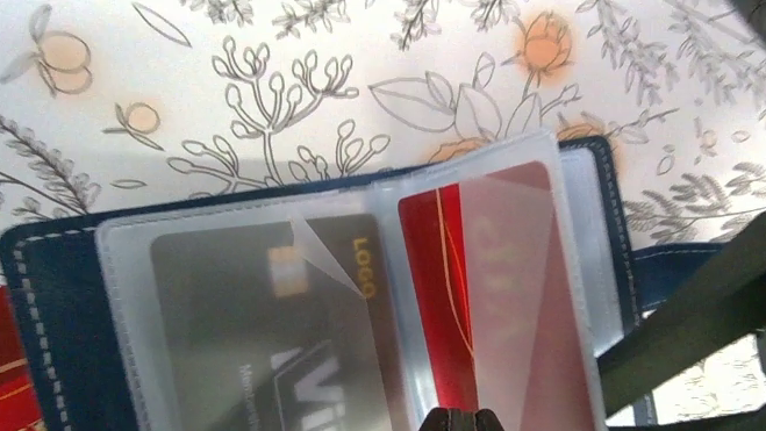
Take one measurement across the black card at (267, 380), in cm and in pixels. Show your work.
True size ≈ 5.0 cm
Endpoints: (174, 390), (398, 368)
Size in pixels = √((398 − 174)² + (390 − 368)²) = 225 px
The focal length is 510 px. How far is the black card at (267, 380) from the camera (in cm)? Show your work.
Distance = focal length × true size ÷ size in pixels = 510 × 5.0 ÷ 225 = 11.3 cm
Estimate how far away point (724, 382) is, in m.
0.19
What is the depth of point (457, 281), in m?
0.11
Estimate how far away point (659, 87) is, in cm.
17.5
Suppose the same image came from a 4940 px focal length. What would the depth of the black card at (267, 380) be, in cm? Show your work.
Distance = focal length × true size ÷ size in pixels = 4940 × 5.0 ÷ 225 = 109.8 cm
